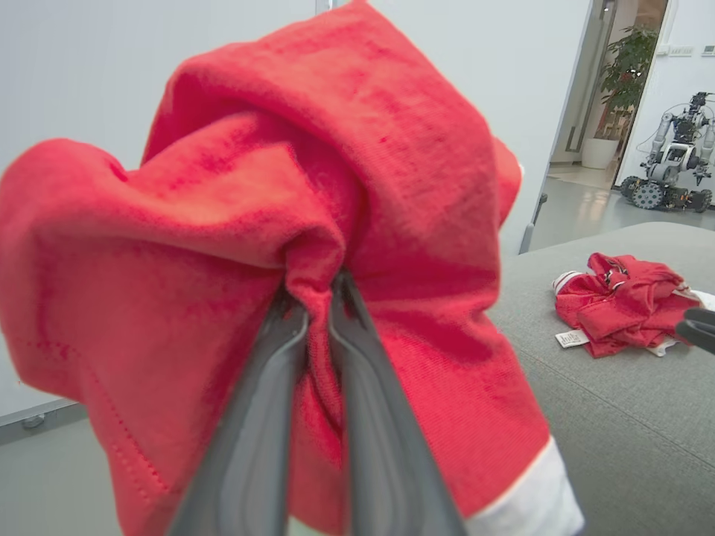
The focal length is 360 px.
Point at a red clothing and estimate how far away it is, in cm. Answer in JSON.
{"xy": [619, 302], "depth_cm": 42.7}
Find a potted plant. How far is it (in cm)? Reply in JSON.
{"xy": [625, 71], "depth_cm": 370.6}
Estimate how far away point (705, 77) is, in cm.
284.0
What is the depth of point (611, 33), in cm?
376.9
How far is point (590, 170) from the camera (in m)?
4.503
